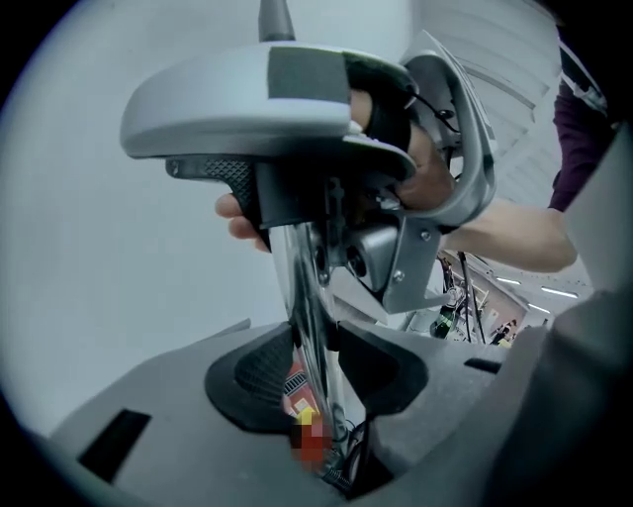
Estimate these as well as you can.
- point <178, 228> vs the shiny chrome wand at <312, 328> nearer camera: the shiny chrome wand at <312, 328>
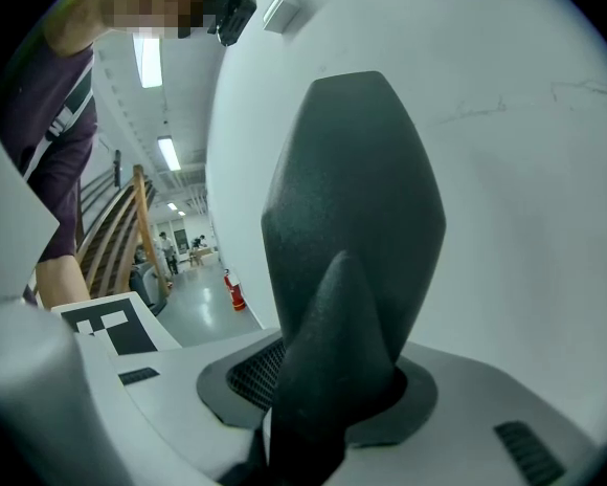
- point <327, 228> vs point <272, 131> nearer camera: point <327, 228>
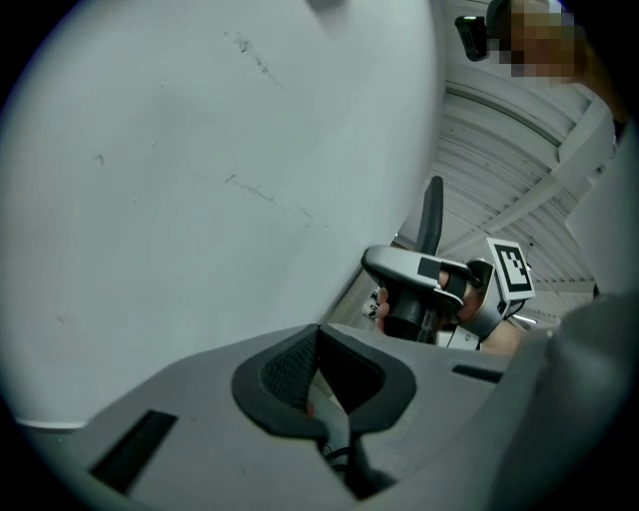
- point <192, 252> vs point <270, 176> nearer camera: point <192, 252>
